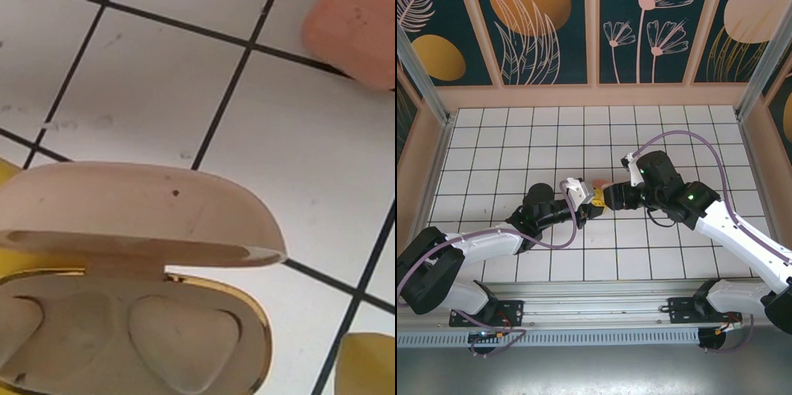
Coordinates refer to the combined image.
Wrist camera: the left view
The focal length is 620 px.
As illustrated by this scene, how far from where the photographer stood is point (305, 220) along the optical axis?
1.030ft

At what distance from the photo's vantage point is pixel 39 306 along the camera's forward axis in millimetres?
106

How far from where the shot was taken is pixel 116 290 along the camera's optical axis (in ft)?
0.357

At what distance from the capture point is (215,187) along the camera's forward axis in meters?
0.101

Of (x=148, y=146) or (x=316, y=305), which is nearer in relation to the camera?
(x=316, y=305)

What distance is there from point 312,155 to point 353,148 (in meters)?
0.020

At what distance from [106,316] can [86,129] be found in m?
0.264

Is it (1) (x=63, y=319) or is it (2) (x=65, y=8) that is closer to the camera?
(1) (x=63, y=319)

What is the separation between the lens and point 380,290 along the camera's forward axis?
299 mm

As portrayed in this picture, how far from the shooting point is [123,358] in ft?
0.353

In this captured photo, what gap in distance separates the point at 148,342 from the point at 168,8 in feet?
0.947

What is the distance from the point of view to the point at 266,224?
103 mm

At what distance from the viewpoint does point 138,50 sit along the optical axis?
36.0 centimetres

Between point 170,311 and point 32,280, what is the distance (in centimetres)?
2.5

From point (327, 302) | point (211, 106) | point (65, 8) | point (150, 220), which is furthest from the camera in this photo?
point (65, 8)

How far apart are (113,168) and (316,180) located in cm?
22.8

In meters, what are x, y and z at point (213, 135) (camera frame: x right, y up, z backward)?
(0.008, 0.034, -0.336)

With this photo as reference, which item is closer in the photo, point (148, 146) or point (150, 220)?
point (150, 220)

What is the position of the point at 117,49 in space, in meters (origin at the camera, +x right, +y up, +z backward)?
(-0.048, 0.089, -0.364)

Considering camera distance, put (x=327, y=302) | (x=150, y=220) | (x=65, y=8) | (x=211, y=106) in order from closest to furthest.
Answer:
(x=150, y=220)
(x=327, y=302)
(x=211, y=106)
(x=65, y=8)

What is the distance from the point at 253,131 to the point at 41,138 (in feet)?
0.426

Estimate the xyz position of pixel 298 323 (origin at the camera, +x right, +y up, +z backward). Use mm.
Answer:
(47, -59, -306)

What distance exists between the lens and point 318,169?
31.7cm
